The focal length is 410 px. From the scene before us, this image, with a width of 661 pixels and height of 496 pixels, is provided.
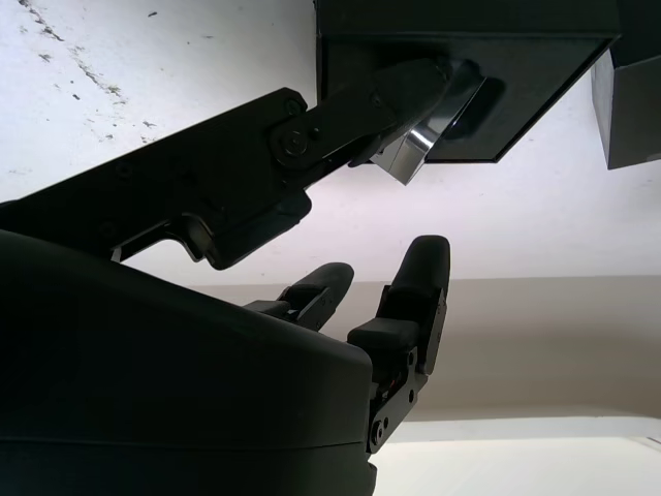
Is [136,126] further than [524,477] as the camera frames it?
No

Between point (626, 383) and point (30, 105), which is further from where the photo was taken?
point (626, 383)

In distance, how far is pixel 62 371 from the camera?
0.048 meters

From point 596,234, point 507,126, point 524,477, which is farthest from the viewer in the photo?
point 524,477

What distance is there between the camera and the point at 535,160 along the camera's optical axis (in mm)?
281

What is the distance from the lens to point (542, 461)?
0.680 m

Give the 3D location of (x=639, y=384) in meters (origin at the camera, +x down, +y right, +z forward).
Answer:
(0.238, 0.526, 0.704)

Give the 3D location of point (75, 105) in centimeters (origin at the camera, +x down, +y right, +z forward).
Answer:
(-7.4, -13.7, 20.9)

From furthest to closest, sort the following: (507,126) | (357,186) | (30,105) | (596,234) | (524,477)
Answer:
(524,477) → (596,234) → (357,186) → (30,105) → (507,126)

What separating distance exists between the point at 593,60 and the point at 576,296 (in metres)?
0.688

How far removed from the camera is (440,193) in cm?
33.0

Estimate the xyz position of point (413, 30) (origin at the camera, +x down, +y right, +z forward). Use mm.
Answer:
(-59, 20, 109)

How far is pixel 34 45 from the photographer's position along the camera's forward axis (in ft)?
0.556

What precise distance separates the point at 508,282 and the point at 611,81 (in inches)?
24.08

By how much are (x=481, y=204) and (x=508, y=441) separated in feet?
1.685

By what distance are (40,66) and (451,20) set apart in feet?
0.594

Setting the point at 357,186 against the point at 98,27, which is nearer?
the point at 98,27

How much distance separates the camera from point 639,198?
0.358 metres

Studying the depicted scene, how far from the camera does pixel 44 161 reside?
0.266m

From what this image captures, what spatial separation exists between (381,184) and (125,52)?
7.51 inches

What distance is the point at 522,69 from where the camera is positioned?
12.5cm

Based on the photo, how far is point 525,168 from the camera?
0.293 m

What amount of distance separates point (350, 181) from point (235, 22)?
161 mm
